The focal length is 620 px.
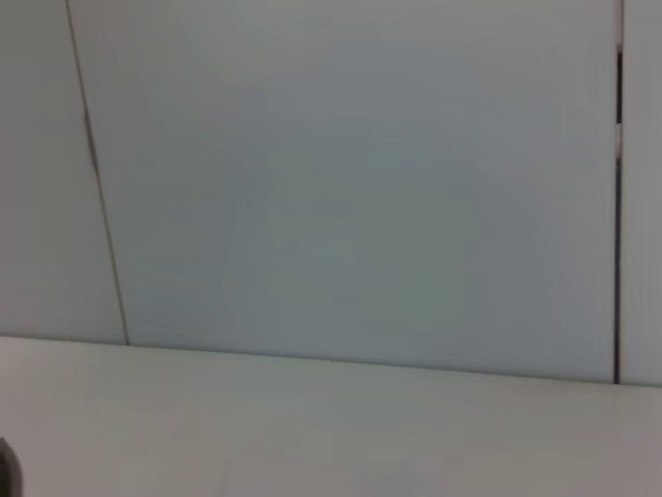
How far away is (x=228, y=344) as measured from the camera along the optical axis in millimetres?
527

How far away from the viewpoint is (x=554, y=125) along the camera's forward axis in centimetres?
39.5

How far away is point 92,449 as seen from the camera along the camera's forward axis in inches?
15.41

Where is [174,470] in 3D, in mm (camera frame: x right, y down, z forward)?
(-93, 126, 360)

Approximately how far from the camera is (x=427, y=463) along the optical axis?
0.35 m

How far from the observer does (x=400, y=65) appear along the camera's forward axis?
1.364ft

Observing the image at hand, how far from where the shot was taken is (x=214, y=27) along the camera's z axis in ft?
1.49

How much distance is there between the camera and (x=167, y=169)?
0.50m

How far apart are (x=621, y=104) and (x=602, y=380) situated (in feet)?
0.60

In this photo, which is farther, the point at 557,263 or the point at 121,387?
the point at 121,387

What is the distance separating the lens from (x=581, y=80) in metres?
0.38

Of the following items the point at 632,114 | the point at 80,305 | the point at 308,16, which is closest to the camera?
the point at 632,114

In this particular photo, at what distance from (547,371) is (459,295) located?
7.9cm

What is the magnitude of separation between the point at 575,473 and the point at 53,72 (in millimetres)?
477

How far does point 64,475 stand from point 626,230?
0.37 meters

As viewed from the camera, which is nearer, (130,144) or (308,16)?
(308,16)

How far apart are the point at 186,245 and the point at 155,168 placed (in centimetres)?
6.7

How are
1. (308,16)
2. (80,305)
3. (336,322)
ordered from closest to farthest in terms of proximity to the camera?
(308,16), (336,322), (80,305)

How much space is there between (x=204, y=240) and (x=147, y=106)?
0.11 metres

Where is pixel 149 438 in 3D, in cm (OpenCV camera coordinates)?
(-11.9, 11.9, 39.9)

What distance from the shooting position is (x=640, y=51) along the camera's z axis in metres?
0.37

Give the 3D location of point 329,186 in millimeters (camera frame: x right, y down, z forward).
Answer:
(-6, -46, 457)
